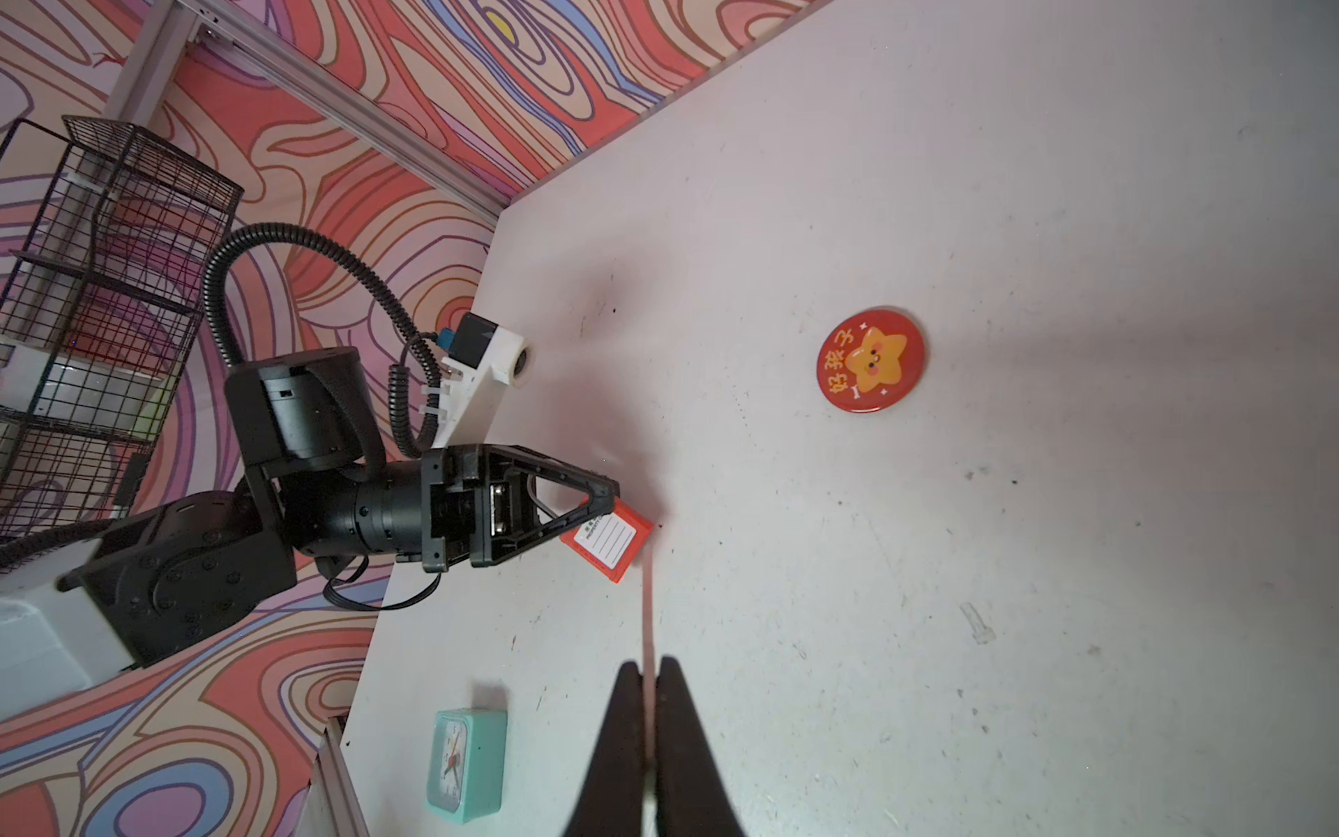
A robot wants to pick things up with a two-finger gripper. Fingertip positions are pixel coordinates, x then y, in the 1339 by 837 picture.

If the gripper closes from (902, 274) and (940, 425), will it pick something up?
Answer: No

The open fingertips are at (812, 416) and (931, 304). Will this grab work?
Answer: Yes

